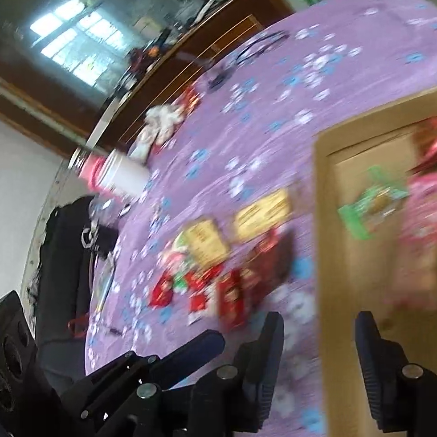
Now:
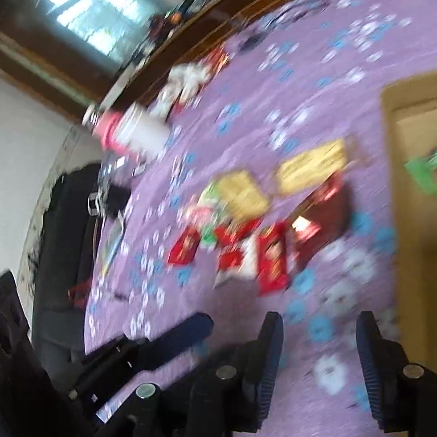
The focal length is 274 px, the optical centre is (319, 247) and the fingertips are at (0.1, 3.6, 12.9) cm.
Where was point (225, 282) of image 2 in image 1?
[196, 321]
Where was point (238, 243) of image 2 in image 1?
[203, 287]
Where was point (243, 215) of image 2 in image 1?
[207, 262]
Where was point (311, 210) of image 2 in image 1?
[255, 260]
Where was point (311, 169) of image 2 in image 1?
[261, 217]
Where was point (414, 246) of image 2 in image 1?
[345, 289]
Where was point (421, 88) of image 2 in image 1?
[353, 131]
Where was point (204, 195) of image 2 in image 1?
[176, 242]
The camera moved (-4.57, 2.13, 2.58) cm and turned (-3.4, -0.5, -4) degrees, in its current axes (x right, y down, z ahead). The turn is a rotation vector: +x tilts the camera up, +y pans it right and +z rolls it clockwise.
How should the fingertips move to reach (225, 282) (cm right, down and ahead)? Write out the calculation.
Same point in image 1: (196, 321)
Lens distortion: too large to triangulate
Depth by eye: about 25.8 cm
Right of the camera: about -9.3 cm
Down from the camera: about 3.5 cm
Offset = (right, down, depth) - fingertips = (-9.3, 3.5, 25.8) - (0.1, 3.6, 12.9) = (-9.4, -0.1, 12.9) cm
Between the fingers? no
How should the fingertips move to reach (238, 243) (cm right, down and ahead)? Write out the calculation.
Same point in image 1: (203, 287)
Lens distortion: too large to triangulate
Depth by eye: about 24.2 cm
Right of the camera: about -7.5 cm
Down from the camera: about -0.4 cm
Offset = (right, down, depth) - fingertips = (-7.5, -0.4, 24.2) - (0.1, 3.6, 12.9) = (-7.6, -4.0, 11.3) cm
Between the fingers? no
